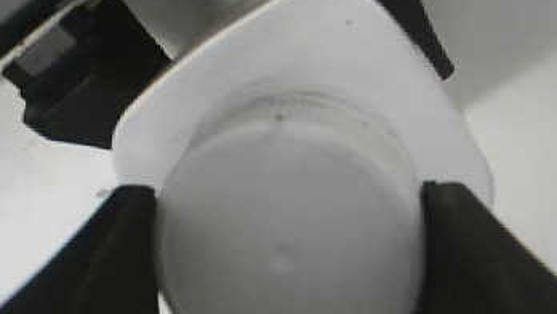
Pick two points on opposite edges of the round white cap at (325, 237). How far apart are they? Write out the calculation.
True size: about 3.6 cm
Endpoints: (157, 237), (421, 237)
Size in pixels = 421 - 157 = 264 px
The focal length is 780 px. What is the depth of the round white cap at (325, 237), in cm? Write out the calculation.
Distance from the camera = focal length * true size / size in pixels = 780 * 3.6 / 264 = 10.6 cm
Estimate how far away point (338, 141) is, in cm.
10.5
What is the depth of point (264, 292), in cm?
10.7
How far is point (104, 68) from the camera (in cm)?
16.8
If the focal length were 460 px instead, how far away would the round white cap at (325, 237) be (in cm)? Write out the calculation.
Distance from the camera = focal length * true size / size in pixels = 460 * 3.6 / 264 = 6.3 cm
